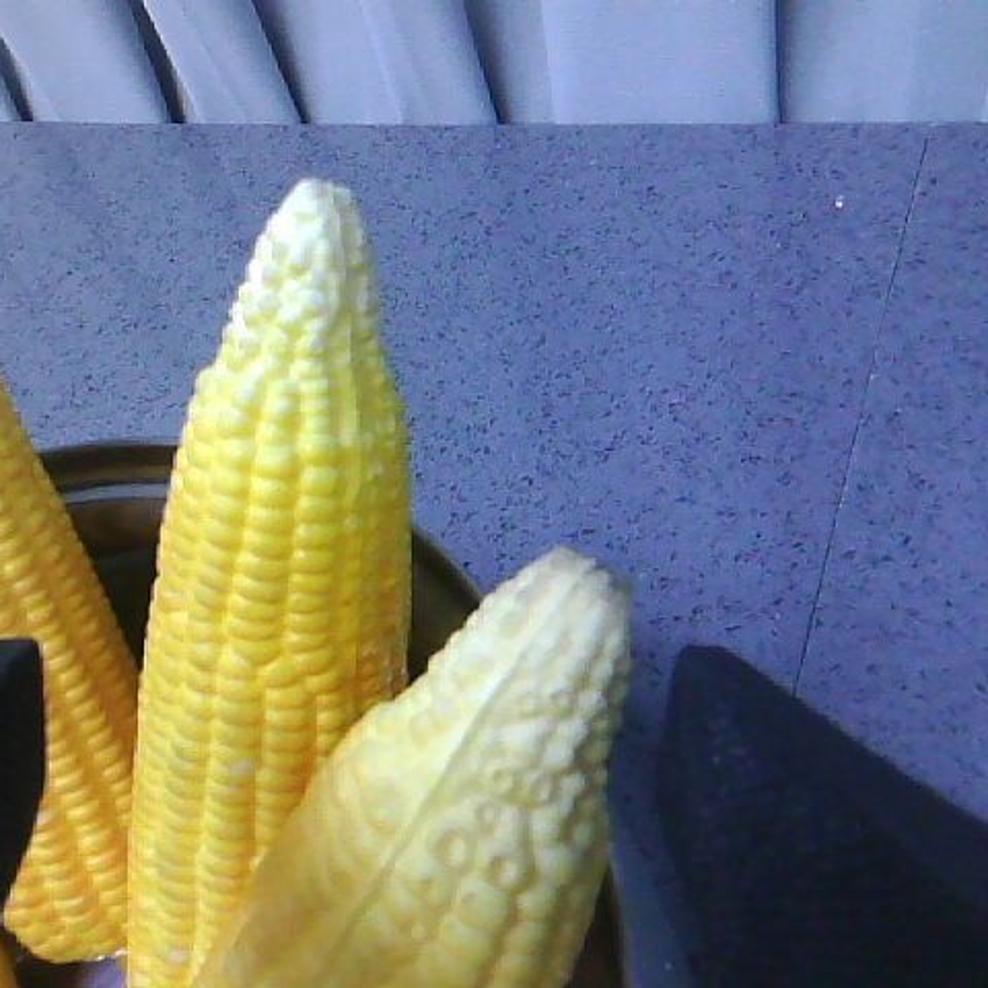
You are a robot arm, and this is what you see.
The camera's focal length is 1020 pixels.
How far should the end effector advance along its axis to be level with the corn at (276, 628)?
Answer: approximately 3.6 cm
how much to nudge the hand left or right for the corn at (276, 628)
Answer: 1.3 cm left
